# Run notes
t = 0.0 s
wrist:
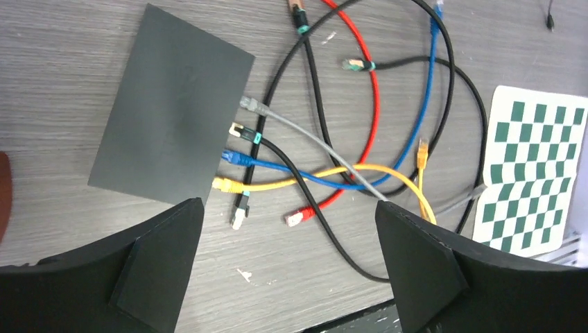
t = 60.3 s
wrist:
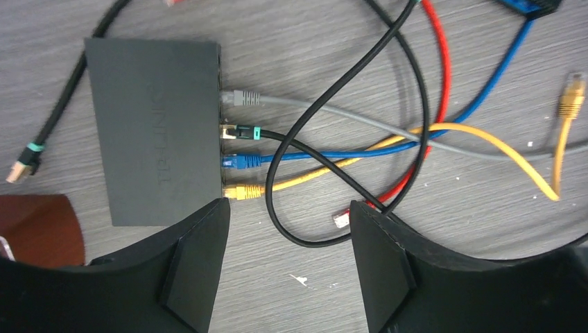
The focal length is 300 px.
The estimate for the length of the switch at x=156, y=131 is 15.8 centimeters.
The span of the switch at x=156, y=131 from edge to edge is 10.0 centimeters.
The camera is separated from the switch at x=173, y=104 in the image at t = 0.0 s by 26.4 centimeters.
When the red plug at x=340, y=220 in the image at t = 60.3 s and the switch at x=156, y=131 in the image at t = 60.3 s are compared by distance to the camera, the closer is the switch.
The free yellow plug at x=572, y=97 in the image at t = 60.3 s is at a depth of 28.3 centimeters.
